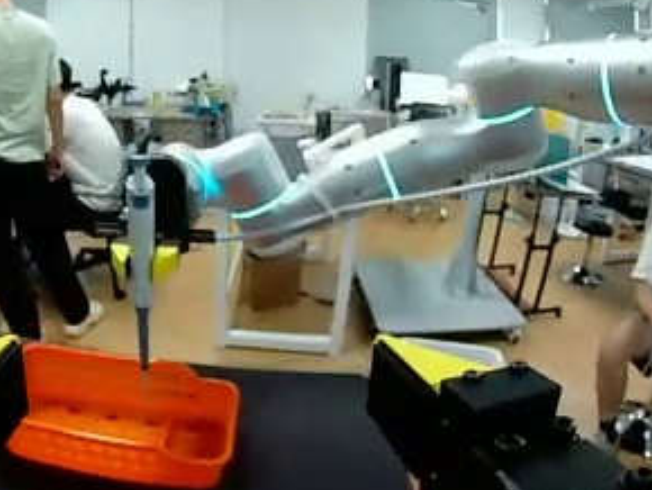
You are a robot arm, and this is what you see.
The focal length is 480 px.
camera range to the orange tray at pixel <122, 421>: 0.58 meters
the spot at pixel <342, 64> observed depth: 5.06 meters
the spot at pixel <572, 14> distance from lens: 5.11 meters
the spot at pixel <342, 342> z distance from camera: 2.23 meters
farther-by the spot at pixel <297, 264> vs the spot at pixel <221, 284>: 0.45 meters
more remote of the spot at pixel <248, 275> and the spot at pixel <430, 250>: the spot at pixel <430, 250>
